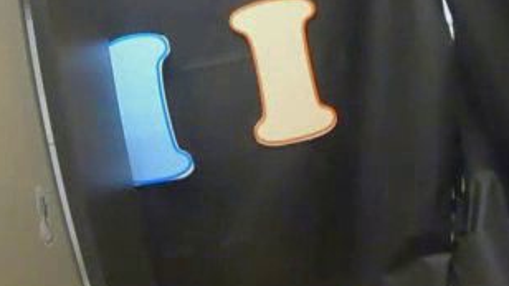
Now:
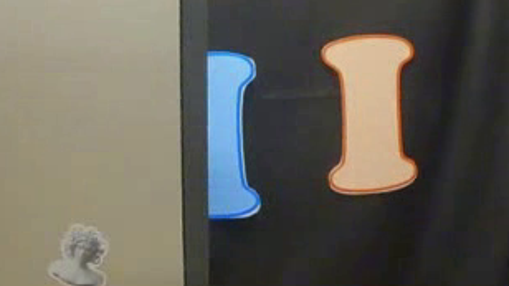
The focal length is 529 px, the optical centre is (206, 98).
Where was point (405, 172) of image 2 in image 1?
[325, 119]
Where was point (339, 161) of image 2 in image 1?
[261, 116]
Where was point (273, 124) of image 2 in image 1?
[194, 91]
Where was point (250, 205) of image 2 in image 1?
[184, 166]
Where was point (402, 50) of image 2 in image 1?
[303, 8]
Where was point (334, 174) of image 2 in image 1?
[259, 128]
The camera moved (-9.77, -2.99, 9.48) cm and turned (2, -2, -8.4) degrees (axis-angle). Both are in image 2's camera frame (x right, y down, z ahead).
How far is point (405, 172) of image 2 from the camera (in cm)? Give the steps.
Same point in image 1: (325, 119)
Lens distortion: too large to triangulate
Depth ≈ 86.9 cm
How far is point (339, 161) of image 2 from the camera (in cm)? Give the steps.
Same point in image 1: (261, 116)
Lens distortion: too large to triangulate
Depth ≈ 85.9 cm
